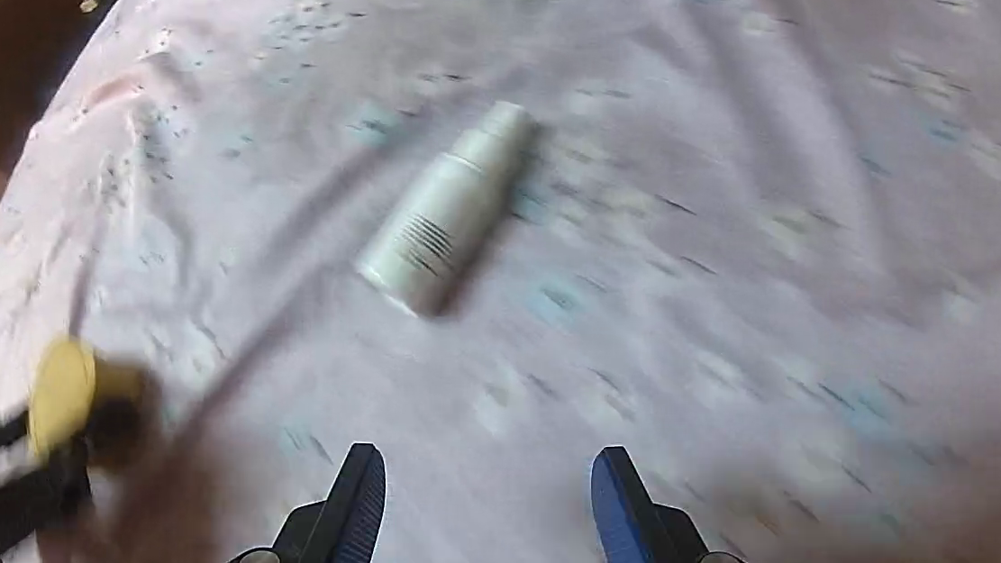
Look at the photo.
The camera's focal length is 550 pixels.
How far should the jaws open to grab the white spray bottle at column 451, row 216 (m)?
0.038 m

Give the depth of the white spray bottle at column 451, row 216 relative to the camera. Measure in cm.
Approximately 20.7 cm.

